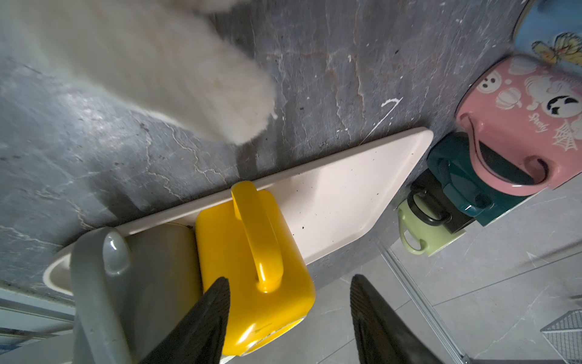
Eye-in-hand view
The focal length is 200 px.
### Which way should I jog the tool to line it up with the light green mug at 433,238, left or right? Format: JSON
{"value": "right"}

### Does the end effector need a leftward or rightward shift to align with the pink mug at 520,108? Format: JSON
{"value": "right"}

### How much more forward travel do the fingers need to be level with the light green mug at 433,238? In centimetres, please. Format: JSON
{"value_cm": 22.8}

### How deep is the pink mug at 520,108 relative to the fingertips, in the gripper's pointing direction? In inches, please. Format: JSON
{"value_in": 5.6}

